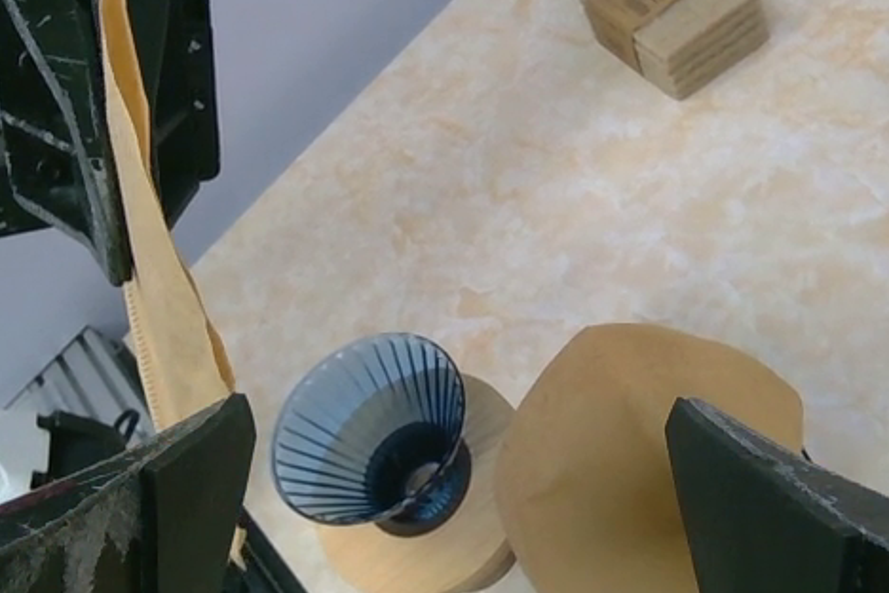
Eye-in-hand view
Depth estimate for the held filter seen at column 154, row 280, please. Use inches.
6.7 inches

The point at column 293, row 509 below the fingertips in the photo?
Yes

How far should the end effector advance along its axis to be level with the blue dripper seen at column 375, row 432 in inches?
4.7 inches

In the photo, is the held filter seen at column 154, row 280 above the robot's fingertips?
Yes

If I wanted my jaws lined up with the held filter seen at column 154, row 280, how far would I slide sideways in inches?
Left 2.8 inches

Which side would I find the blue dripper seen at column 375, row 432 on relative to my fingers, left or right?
Left

